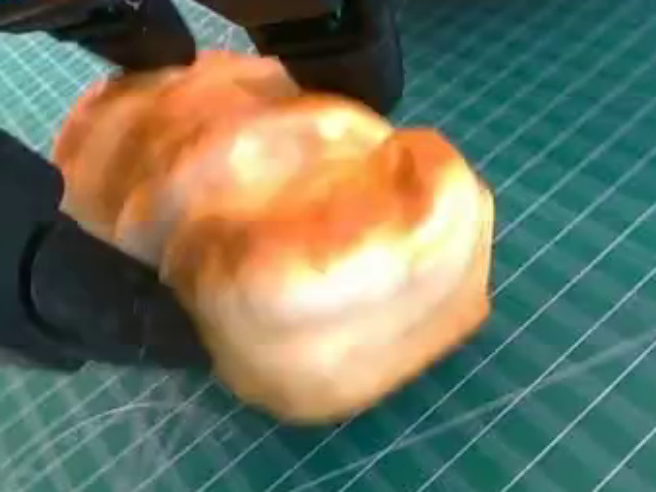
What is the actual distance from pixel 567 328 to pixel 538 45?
8.4 cm

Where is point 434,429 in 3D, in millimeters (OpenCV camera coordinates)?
(18, 32, 141)

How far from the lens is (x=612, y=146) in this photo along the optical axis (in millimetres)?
169

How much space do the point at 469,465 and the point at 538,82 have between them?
9.8 cm

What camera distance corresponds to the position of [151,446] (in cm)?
15.4

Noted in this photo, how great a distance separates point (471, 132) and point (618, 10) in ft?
0.174

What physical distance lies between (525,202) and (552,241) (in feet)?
0.039

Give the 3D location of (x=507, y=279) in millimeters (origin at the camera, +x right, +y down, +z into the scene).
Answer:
(35, 6, 156)

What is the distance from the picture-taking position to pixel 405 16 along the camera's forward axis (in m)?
0.226

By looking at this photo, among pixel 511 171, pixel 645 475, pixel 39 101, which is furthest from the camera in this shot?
pixel 39 101

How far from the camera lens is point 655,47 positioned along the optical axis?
18.5cm

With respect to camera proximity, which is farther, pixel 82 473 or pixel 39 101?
pixel 39 101

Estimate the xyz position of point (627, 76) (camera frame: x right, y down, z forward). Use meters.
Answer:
(0.069, -0.040, 0.181)

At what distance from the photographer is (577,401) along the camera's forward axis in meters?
0.136

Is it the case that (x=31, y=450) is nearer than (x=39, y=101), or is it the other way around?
(x=31, y=450)

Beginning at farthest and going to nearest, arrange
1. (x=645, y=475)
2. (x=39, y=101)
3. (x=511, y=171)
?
(x=39, y=101) > (x=511, y=171) > (x=645, y=475)

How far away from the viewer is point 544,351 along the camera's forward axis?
0.144 meters

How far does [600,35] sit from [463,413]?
10.6 cm

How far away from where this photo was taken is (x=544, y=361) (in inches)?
5.62

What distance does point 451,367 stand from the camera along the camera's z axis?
14.8 cm

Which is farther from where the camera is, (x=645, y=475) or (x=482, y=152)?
(x=482, y=152)

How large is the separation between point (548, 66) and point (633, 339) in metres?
0.079

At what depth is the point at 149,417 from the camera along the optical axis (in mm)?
159
